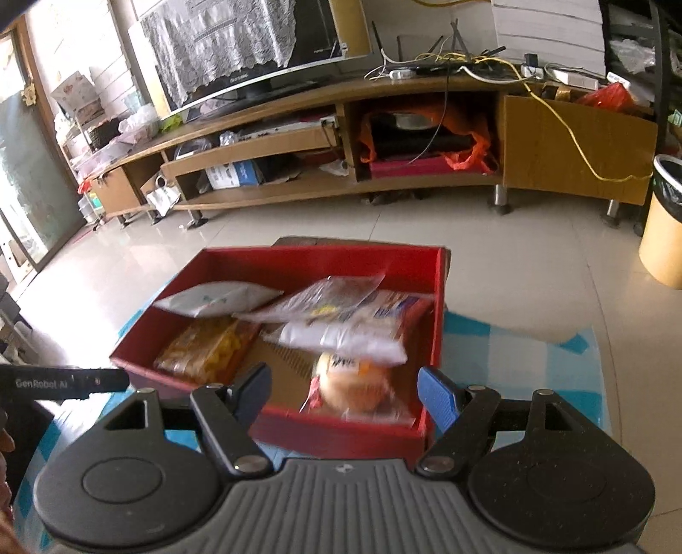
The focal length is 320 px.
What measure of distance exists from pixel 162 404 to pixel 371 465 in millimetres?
65

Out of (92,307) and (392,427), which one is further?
(92,307)

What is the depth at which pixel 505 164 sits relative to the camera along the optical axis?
2.124 feet

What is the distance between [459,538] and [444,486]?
0.01 metres

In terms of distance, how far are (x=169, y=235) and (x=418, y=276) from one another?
125.7 centimetres

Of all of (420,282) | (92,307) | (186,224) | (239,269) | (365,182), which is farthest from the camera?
(186,224)

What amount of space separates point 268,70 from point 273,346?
94.3cm

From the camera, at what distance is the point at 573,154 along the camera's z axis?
543 mm

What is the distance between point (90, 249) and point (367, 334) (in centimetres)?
206.6

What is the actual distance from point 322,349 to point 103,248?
1.83 metres

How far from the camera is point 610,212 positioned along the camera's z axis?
67.3 cm

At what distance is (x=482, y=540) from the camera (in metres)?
0.04

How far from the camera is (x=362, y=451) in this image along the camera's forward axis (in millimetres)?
183

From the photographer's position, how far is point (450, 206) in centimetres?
88.5

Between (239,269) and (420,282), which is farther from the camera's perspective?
(239,269)

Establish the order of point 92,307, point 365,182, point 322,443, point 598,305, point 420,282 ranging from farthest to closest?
point 92,307
point 365,182
point 598,305
point 420,282
point 322,443

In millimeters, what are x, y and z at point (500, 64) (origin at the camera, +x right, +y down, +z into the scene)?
(412, -611, 592)

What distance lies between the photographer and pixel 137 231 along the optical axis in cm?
138.9

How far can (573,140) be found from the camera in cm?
51.9

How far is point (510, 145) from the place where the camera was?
0.61 metres

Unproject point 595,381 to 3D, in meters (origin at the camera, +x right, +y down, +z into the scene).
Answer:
(0.216, 0.073, 0.202)

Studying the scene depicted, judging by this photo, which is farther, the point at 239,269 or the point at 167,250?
the point at 167,250

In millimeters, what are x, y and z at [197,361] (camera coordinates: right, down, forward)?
(-128, 57, 254)
